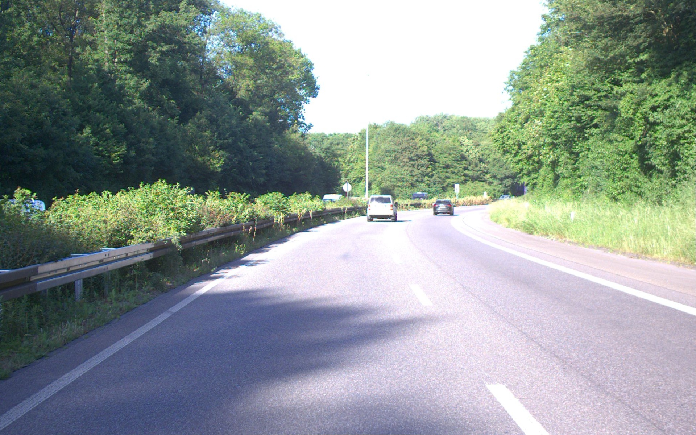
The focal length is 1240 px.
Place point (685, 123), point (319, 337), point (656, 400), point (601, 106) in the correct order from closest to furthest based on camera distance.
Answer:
1. point (656, 400)
2. point (319, 337)
3. point (685, 123)
4. point (601, 106)

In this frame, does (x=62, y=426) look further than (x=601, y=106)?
No

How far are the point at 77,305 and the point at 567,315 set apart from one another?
6467mm

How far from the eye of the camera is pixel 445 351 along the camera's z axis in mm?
12569

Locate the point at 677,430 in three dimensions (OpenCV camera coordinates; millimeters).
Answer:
(2203, 1431, 8249)

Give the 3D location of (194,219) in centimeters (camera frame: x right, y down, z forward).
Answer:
(-304, 12, 2489)

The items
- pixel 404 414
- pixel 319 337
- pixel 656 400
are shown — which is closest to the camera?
pixel 404 414

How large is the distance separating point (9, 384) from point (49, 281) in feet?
12.6

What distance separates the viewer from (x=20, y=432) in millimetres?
8023

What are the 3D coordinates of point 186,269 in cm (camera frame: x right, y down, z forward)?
(-296, 104, 2307)

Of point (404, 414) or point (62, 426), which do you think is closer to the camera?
point (62, 426)

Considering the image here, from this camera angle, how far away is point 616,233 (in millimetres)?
40393

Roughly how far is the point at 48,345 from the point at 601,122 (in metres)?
55.5

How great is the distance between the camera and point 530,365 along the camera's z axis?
11.4m

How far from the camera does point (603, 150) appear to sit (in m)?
67.7

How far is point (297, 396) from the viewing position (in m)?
9.55

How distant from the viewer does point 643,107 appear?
47782 mm

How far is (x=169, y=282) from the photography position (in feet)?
65.4

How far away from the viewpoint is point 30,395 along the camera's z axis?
957cm

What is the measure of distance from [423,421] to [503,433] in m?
0.68

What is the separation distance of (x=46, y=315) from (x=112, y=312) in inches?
88.8

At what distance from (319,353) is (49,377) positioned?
2912 mm
